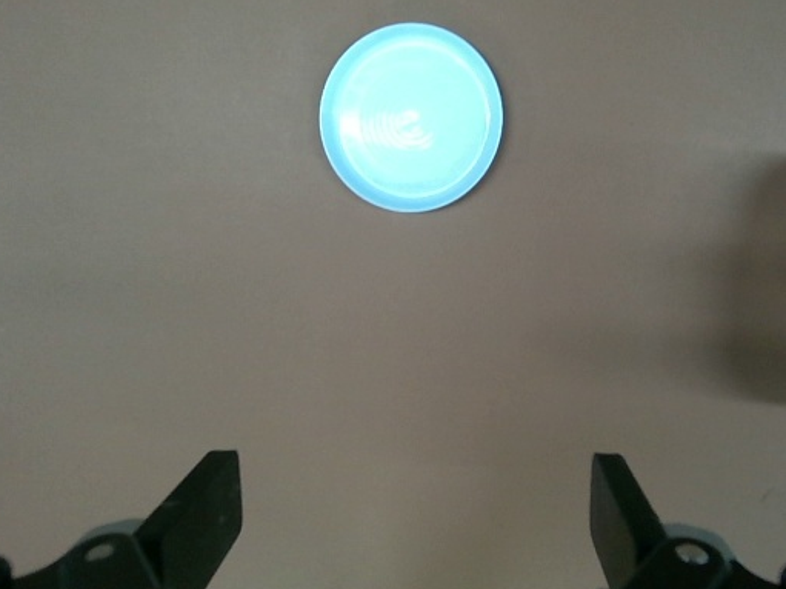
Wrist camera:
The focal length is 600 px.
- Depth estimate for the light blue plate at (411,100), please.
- About 0.605 meters
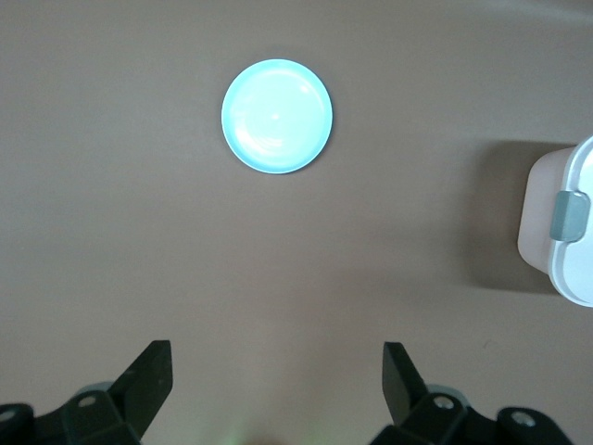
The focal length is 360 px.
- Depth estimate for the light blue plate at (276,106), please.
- About 0.605 meters
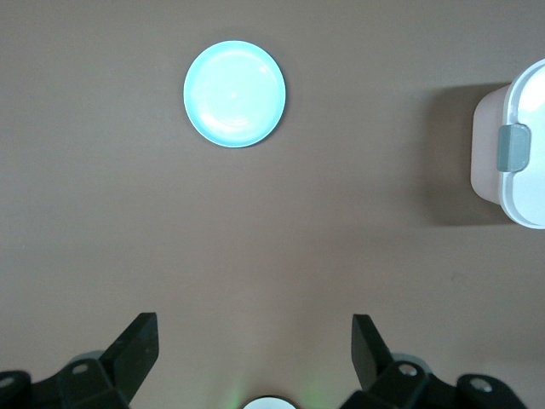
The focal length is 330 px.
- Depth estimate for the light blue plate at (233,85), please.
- About 0.600 meters
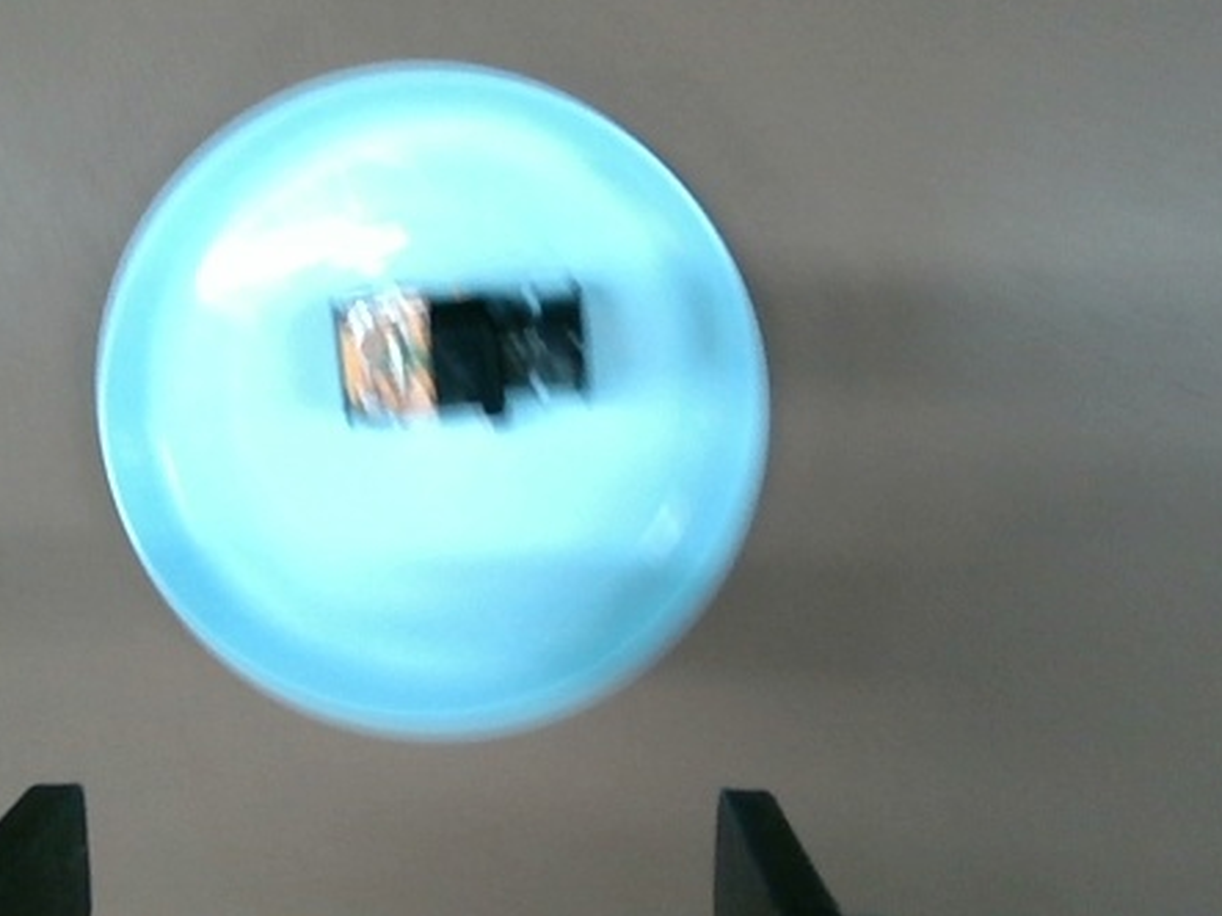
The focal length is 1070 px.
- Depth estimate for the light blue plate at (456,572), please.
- About 0.318 meters
